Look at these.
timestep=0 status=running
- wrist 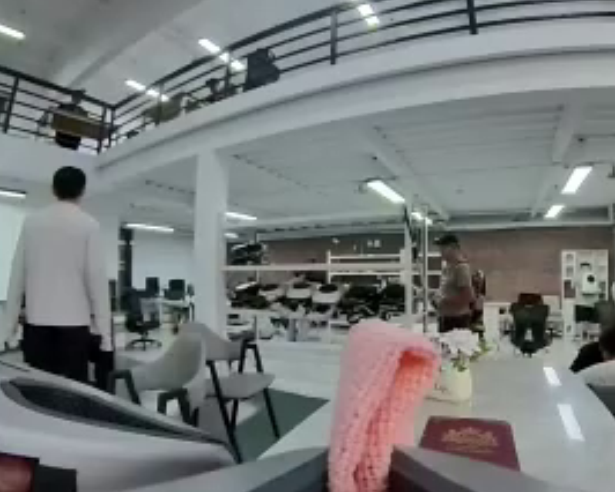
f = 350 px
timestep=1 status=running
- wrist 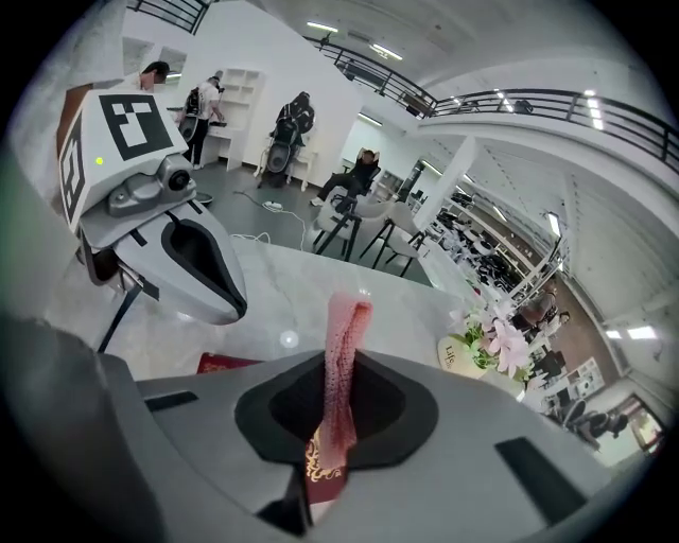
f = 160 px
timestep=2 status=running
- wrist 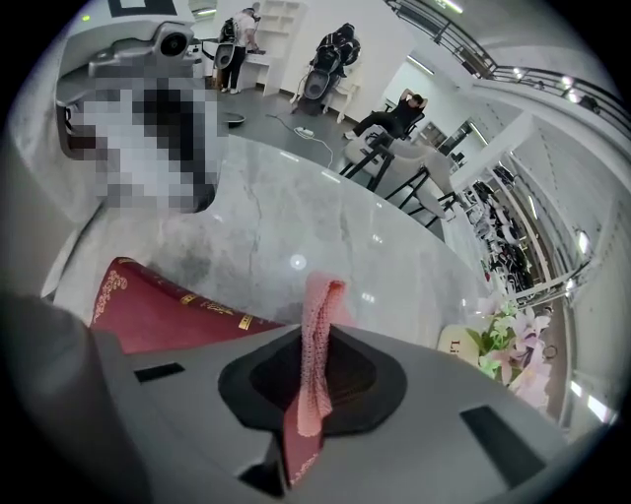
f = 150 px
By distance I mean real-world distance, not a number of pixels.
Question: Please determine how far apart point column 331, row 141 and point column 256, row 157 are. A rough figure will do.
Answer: 7 feet

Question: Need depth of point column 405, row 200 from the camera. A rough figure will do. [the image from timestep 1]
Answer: 15 feet

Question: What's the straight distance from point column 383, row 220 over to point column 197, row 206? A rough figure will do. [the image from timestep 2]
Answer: 1 foot

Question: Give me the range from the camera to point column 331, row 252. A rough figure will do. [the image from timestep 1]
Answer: 6 feet

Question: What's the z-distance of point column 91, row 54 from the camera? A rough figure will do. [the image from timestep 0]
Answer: 14 feet

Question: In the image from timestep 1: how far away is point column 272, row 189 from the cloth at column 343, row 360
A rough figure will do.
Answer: 10 feet

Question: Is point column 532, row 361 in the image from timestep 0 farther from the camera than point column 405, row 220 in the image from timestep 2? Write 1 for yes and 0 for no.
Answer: 1

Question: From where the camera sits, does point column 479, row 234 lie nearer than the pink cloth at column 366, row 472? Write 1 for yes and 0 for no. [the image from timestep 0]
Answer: 0

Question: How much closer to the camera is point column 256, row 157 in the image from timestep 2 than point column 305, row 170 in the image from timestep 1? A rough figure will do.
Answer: 8 feet

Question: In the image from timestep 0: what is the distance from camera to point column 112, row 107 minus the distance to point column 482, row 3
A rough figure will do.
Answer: 8 feet

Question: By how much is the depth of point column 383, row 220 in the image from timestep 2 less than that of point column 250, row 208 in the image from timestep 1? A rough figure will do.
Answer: 5 feet

